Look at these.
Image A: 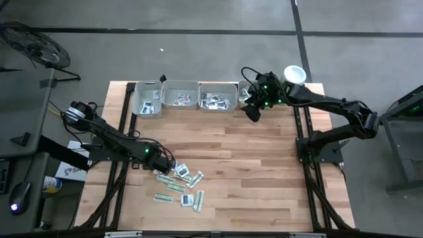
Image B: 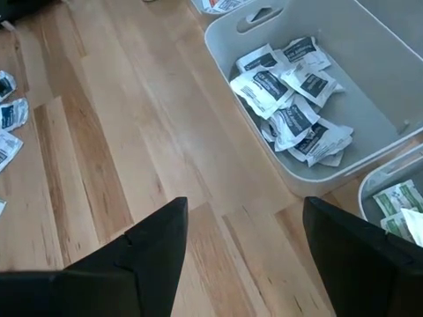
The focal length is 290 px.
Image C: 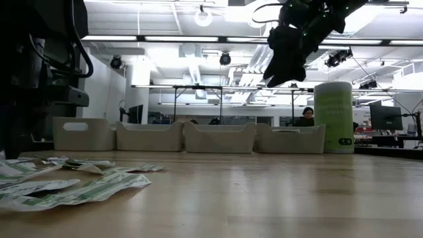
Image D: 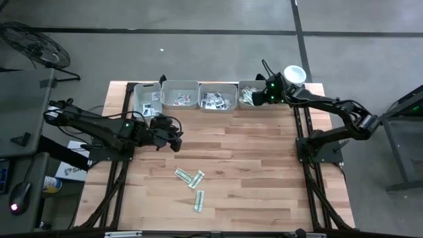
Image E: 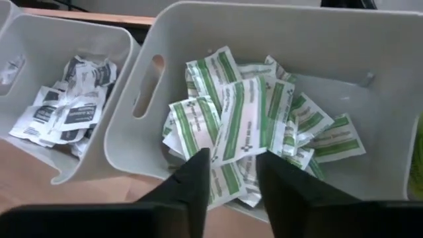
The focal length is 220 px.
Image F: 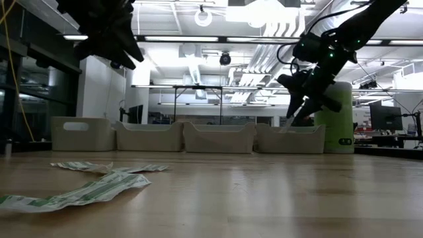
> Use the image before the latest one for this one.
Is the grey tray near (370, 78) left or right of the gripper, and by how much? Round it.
11cm right
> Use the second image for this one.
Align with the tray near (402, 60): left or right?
right
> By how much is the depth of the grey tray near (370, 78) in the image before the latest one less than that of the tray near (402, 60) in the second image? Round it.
7cm
